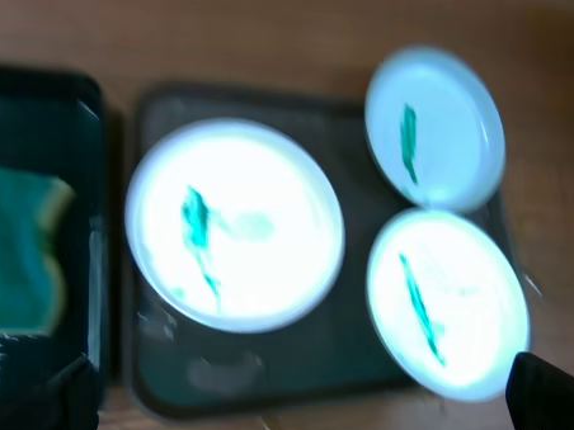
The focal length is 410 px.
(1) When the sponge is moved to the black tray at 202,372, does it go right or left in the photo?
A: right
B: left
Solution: A
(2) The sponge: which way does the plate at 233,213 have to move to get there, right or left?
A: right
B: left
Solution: B
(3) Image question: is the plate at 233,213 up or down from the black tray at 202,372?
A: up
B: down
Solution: A
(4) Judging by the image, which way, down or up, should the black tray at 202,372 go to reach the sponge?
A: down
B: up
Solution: B
